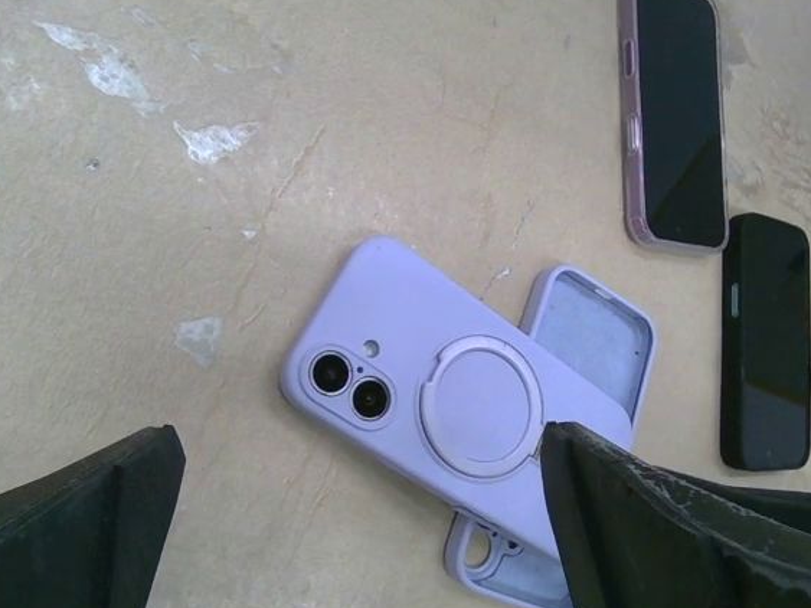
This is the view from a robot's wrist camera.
How far from the tips of my gripper is the cased phone at (414, 370)? -> Approx. 0.089 metres
How far from the tips of my gripper is the case at (582, 323)? -> Approx. 0.182 metres
